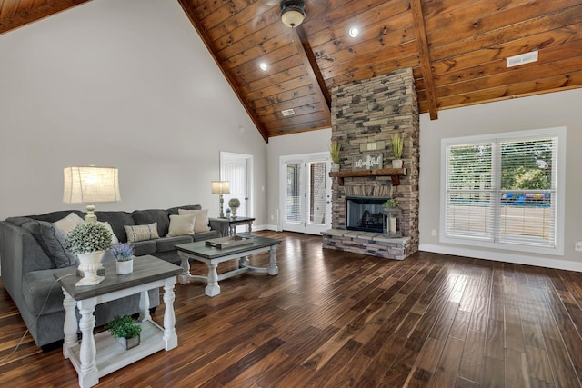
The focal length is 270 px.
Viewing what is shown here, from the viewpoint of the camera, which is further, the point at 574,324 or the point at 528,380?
the point at 574,324

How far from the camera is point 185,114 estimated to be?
573 cm

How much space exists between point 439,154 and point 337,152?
6.09ft

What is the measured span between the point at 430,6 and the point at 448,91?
1.46 meters

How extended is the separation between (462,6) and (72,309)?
17.6 ft

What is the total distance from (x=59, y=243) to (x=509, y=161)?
6014 millimetres

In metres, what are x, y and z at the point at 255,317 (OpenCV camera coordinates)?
(-0.33, 1.16, 2.58)

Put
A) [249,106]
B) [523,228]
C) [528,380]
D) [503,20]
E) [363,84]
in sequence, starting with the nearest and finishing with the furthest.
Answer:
1. [528,380]
2. [503,20]
3. [523,228]
4. [363,84]
5. [249,106]

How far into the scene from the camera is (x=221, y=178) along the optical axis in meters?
6.46

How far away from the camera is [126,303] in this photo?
2.50 meters

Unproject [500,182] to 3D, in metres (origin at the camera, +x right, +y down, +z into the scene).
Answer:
(3.41, -0.19, 4.48)

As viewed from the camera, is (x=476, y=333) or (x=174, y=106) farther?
(x=174, y=106)

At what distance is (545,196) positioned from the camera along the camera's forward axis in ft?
13.6

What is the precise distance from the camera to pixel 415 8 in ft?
12.4

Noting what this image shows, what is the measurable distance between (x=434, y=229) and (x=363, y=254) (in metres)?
1.45

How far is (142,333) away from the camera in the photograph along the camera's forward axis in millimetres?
2148

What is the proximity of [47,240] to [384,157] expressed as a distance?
4834 mm

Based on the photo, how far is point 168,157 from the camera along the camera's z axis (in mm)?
5469

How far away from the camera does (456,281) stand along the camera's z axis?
3568 millimetres

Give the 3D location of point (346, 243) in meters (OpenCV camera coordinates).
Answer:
(1.03, 0.94, 5.17)

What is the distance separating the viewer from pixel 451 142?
16.1ft

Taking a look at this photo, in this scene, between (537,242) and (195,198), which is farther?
(195,198)

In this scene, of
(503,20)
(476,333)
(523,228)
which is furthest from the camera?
(523,228)
